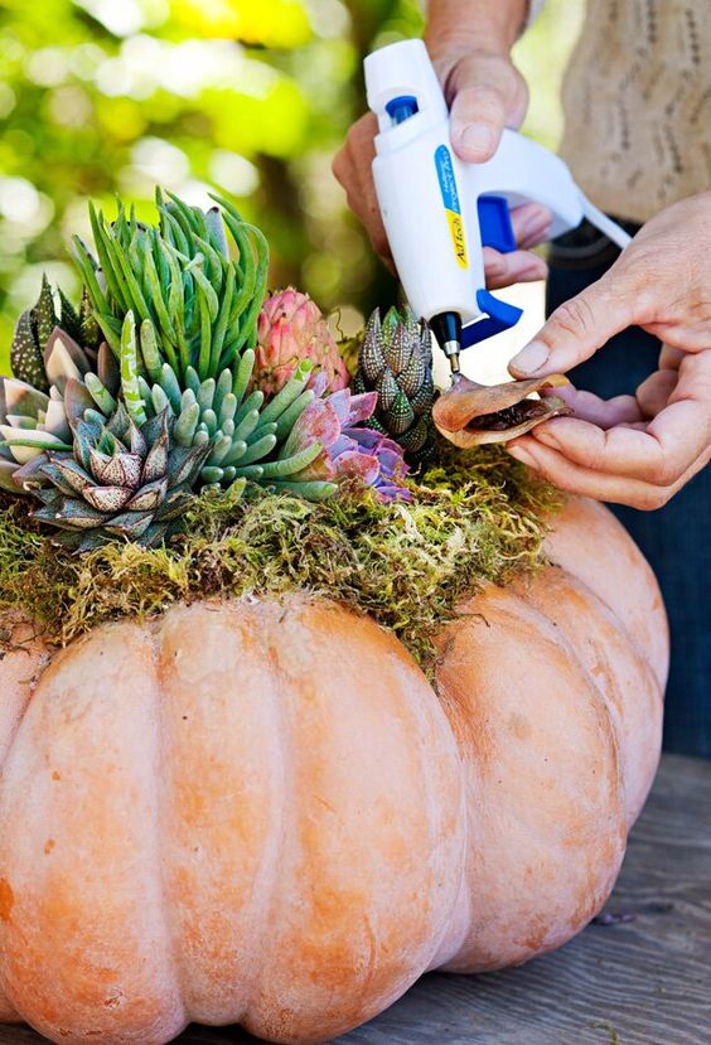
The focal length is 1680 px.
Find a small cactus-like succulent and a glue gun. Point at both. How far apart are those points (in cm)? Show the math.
Small cactus-like succulent: pixel (400, 380), depth ~ 73.7 cm
Glue gun: pixel (455, 201), depth ~ 78.5 cm
Offset in the image plane ~ 9.2 cm
Depth offset = 78.5 - 73.7 = 4.8 cm
Distance = sqrt(offset in the image plane**2 + depth offset**2) = sqrt(9.2**2 + 4.8**2) = 10.4 cm
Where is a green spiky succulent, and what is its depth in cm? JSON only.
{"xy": [193, 332], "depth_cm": 67.4}
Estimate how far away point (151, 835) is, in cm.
62.2
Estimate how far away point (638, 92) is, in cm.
98.2
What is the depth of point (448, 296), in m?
0.77
